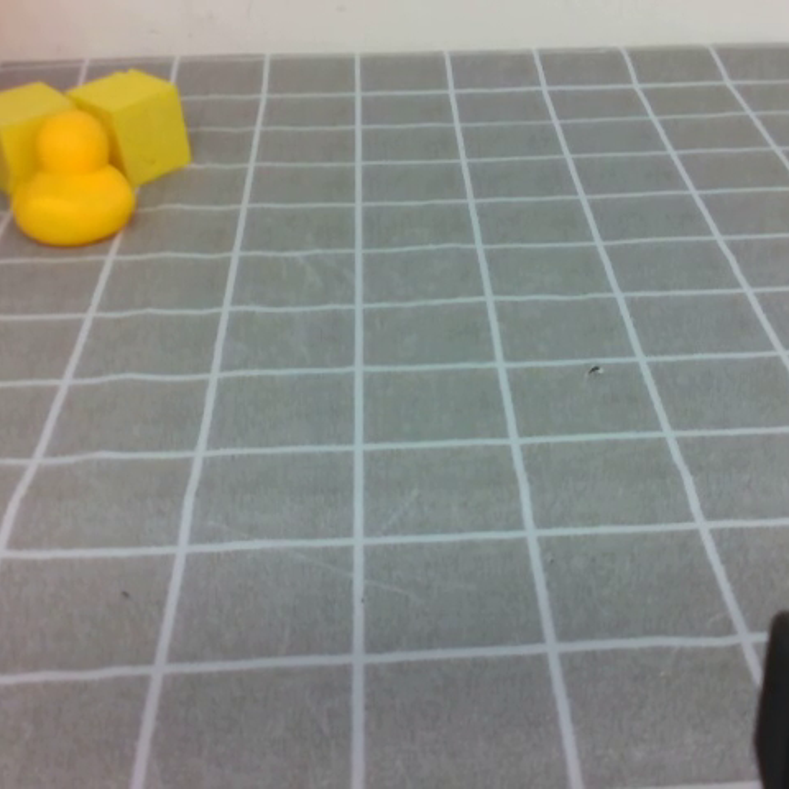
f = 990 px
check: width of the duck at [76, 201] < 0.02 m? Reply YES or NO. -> NO
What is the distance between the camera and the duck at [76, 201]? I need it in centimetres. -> The duck at [76, 201] sits about 40.4 cm away.
